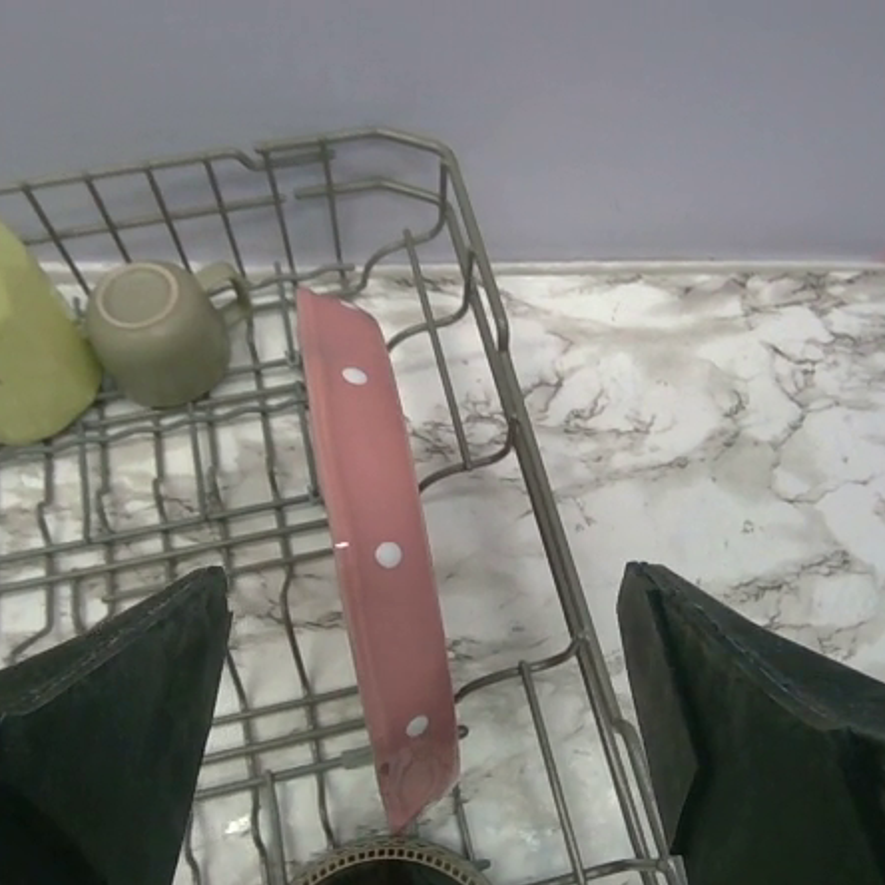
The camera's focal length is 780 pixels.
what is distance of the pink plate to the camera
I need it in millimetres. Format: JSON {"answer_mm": 207}
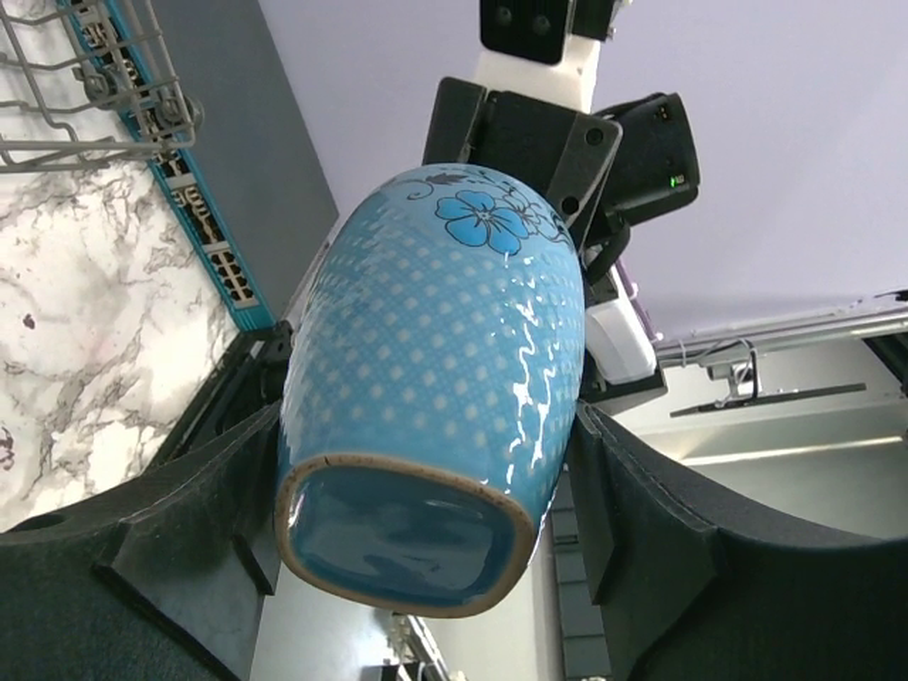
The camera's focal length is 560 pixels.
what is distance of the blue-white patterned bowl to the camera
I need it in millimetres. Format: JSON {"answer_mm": 106}
